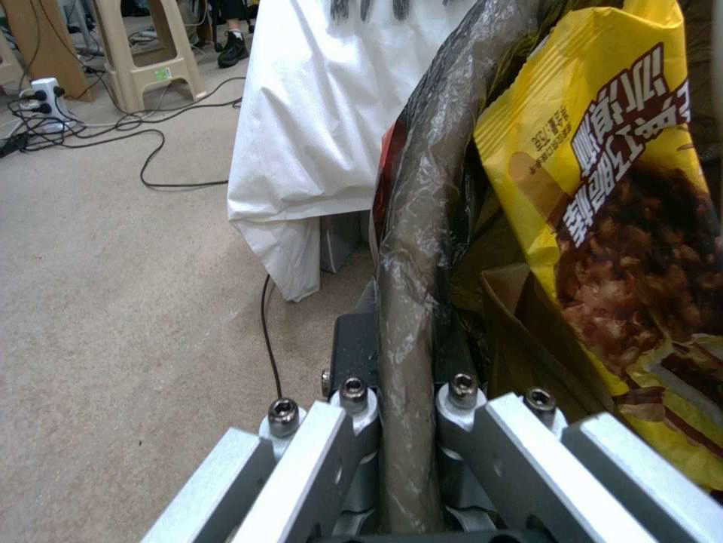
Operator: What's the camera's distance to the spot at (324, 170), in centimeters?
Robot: It's 39.9 cm away.
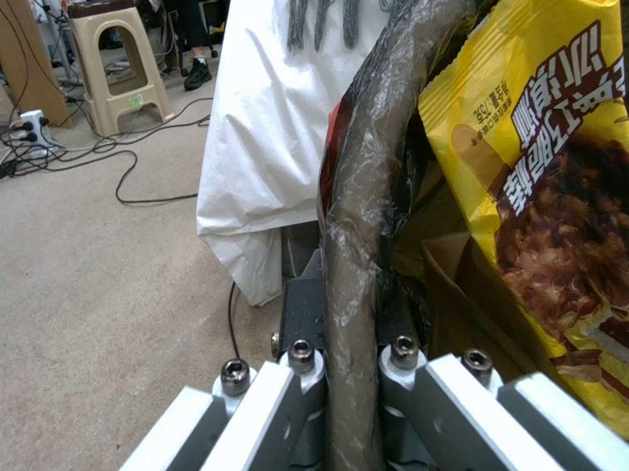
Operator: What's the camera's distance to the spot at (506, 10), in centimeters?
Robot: It's 11.9 cm away.
